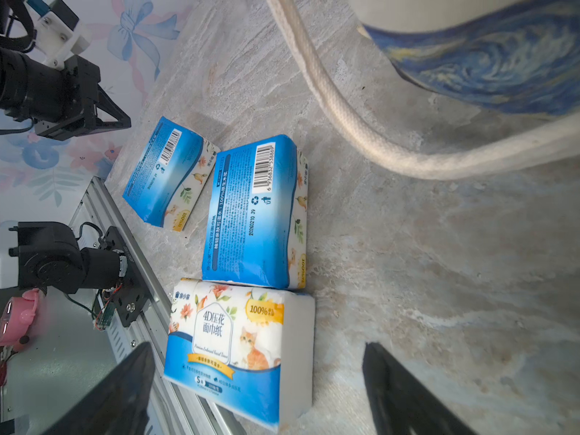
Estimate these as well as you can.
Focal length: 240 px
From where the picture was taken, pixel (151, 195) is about 12.3 inches away.
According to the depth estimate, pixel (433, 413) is 2.6 inches from the camera.
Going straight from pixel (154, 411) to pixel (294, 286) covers 10.5 inches.
